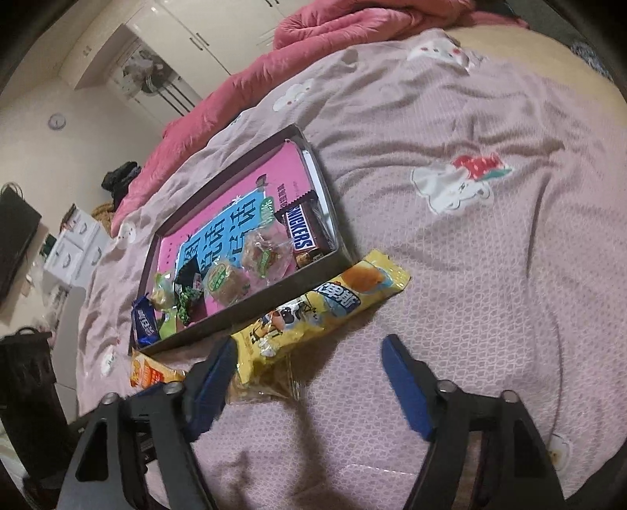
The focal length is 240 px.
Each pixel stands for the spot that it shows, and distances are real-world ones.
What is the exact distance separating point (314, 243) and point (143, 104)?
3.64 meters

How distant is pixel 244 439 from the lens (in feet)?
0.47

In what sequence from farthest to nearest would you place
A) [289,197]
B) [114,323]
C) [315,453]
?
[114,323] > [289,197] > [315,453]

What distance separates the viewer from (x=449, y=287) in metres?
0.12

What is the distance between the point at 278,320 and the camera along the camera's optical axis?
13.5 cm

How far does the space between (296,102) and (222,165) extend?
0.16 meters

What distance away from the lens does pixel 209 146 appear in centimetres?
44.3

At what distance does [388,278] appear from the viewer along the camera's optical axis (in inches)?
5.38

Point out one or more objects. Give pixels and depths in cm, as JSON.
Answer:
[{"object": "mauve patterned cover", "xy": [489, 274], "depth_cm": 10.8}, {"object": "yellow pack", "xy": [333, 306], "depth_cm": 13.5}]

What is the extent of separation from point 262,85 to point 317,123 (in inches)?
17.53

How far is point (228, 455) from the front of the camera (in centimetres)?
13.9

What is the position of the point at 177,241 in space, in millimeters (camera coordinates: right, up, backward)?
(-214, 53, -344)

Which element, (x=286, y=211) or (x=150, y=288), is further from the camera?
(x=150, y=288)

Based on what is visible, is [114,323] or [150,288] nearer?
[150,288]

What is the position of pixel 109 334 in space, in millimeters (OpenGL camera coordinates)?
(-421, -125, -361)

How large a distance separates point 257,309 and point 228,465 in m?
0.13

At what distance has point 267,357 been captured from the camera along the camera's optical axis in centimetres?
12.7

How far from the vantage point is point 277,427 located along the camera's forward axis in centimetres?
13.7
